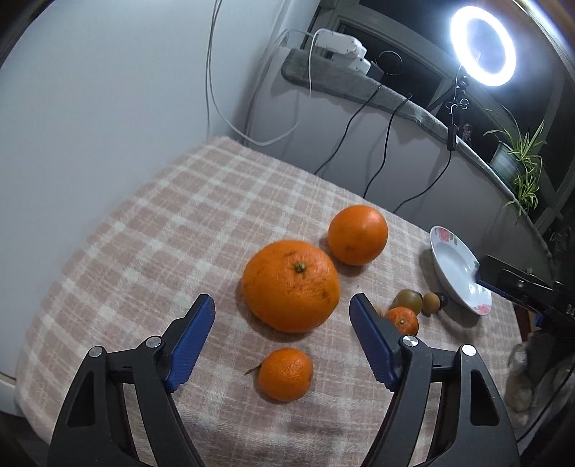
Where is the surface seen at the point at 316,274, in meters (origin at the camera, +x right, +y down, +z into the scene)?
(0.022, 0.024, 0.145)

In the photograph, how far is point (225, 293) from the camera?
0.555 ft

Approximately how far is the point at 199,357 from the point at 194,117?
11.68 inches

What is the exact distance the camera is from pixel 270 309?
0.452 feet

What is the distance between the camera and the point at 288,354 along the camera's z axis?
125 millimetres

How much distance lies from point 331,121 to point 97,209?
468 millimetres

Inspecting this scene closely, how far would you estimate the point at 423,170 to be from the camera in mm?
452

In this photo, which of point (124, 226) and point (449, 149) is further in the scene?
point (449, 149)

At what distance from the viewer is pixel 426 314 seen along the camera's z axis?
0.224 meters

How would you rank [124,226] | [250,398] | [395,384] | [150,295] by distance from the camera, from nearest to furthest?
[395,384], [250,398], [150,295], [124,226]

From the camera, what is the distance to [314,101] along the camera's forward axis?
41.6cm

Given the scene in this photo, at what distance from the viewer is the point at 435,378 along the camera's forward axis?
5.6 centimetres

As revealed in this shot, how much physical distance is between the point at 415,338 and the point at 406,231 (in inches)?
12.30

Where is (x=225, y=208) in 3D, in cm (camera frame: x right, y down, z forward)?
(-6.4, -3.4, 23.5)

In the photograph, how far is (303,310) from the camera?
13.6 centimetres

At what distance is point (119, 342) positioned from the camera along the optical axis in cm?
11.1

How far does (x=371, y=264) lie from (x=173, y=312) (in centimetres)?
21.7

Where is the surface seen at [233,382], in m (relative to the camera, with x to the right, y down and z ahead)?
(-0.034, 0.097, 0.124)

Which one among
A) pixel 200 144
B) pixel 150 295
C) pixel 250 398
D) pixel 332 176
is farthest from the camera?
pixel 332 176

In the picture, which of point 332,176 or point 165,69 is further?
point 332,176

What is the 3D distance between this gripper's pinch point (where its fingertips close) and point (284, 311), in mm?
12

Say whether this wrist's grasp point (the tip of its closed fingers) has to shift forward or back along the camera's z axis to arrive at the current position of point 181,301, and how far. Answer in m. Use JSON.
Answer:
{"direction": "forward", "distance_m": 0.021}

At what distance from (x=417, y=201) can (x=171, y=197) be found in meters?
0.568

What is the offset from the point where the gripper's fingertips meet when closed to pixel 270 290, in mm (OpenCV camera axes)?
(-8, -2, 7)

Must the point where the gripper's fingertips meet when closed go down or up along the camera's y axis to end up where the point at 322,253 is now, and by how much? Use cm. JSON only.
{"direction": "up", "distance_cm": 2.4}

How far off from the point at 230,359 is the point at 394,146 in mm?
520

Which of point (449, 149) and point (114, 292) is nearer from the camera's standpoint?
point (114, 292)
